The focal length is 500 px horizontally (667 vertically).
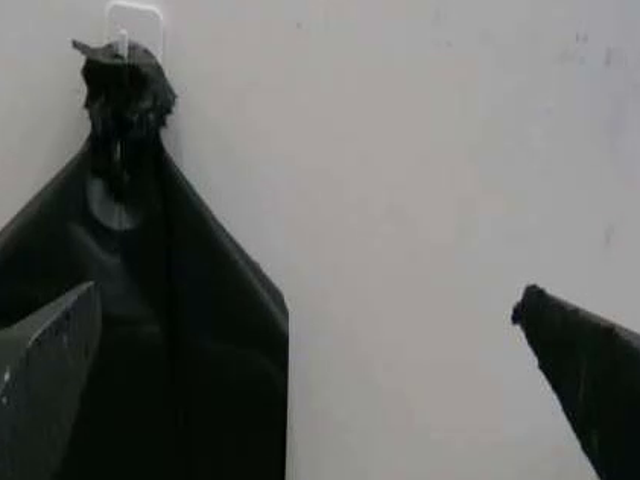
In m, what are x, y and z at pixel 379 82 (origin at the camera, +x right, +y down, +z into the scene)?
(0.052, -0.107, 0.471)

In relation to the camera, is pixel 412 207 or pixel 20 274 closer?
pixel 20 274

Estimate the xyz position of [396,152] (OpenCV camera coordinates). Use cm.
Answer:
(6.8, -6.0, 47.6)

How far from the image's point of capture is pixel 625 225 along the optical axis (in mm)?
516

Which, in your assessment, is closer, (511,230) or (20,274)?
(20,274)

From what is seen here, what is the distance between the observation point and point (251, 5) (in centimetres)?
44.9

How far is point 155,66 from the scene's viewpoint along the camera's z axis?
0.411 m

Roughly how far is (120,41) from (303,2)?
0.536ft

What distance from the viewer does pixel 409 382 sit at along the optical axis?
484 mm

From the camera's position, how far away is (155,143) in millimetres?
412

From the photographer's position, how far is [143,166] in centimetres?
41.2

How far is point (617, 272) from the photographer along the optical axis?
0.516 metres

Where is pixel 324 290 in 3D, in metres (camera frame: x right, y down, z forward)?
(0.003, 0.036, 0.467)

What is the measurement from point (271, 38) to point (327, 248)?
0.151m

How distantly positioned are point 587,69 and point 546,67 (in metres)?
0.040

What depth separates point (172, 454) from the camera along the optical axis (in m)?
0.411

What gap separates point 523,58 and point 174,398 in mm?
396

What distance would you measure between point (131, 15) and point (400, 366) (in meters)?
0.346

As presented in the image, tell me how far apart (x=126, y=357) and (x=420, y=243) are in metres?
0.280

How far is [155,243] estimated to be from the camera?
0.411 m
